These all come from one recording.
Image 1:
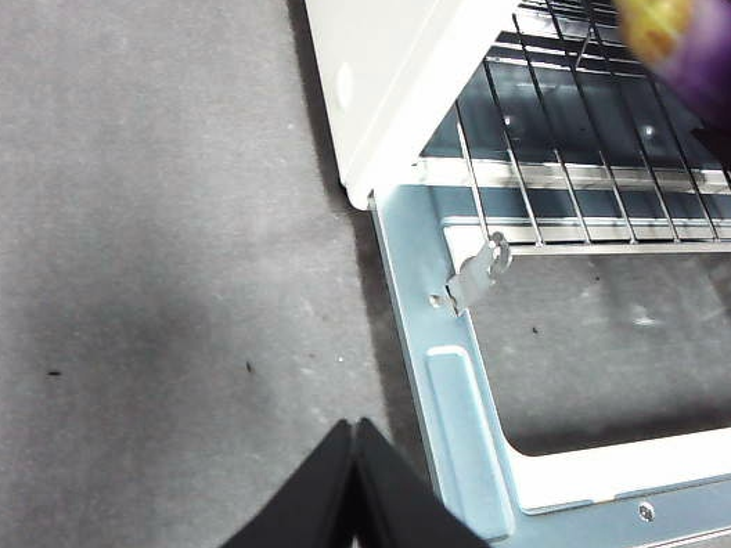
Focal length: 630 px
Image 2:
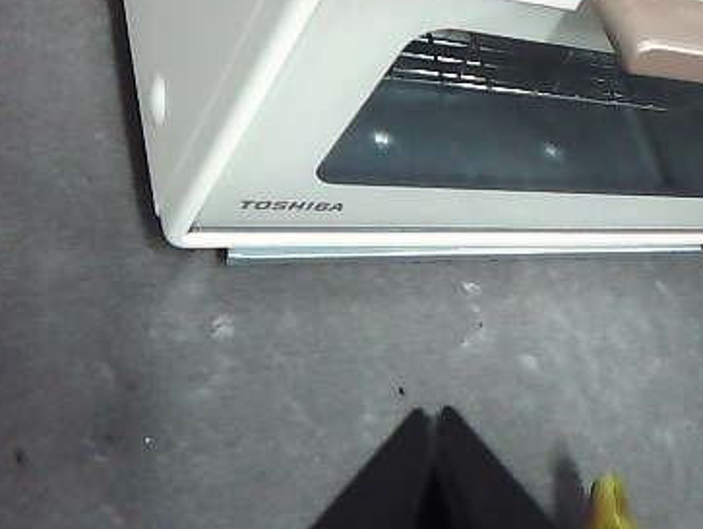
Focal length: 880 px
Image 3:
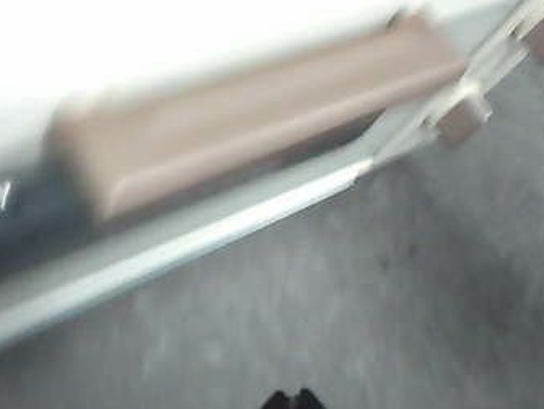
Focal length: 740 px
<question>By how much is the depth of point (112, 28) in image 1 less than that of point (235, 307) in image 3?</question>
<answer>7.2 cm.</answer>
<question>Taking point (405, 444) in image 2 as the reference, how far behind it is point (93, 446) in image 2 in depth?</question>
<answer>20.6 cm.</answer>
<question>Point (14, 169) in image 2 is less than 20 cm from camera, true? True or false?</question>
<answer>False.</answer>
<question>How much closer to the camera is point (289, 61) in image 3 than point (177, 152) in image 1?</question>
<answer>7.9 cm.</answer>
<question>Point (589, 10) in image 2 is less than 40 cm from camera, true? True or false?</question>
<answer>True.</answer>
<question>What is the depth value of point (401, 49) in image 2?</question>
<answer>25.0 cm.</answer>
